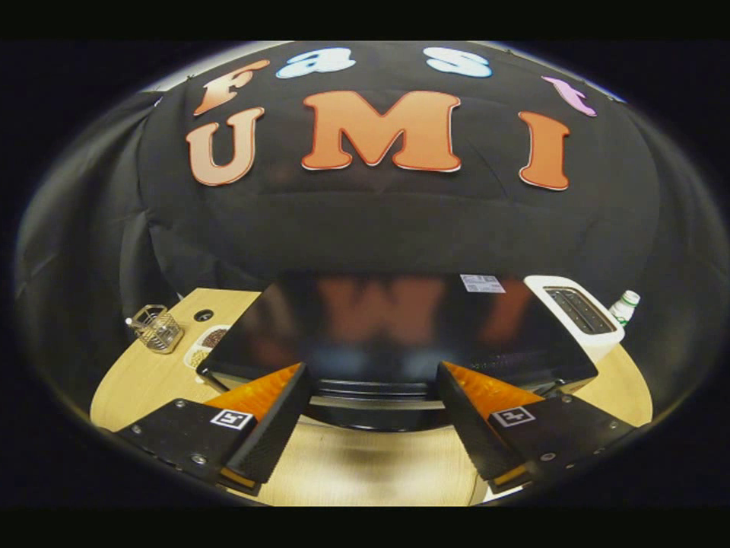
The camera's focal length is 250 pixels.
Between point x=542, y=164 and point x=344, y=214, how far is it? Report lengths in m.
0.512 metres
From point x=227, y=179, how far is point x=292, y=144? Report lengths in m.
0.218 metres
What's the distance to point x=287, y=388 from the camera position? Report lengths in m.
0.116 metres
how far away is point x=344, y=214 from the camera in this shot
Report lengths in m.
0.569 metres
which one closer to camera, point x=233, y=293 or point x=227, y=179?
point x=227, y=179
